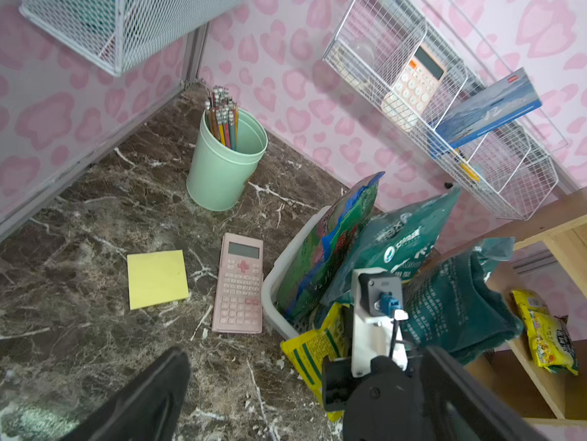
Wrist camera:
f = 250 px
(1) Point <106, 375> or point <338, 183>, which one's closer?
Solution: Point <106, 375>
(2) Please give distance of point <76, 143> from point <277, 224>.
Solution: 0.384 m
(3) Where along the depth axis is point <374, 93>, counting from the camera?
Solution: 0.449 m
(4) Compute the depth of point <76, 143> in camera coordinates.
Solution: 0.445 m
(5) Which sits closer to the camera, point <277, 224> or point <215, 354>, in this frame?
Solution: Point <215, 354>
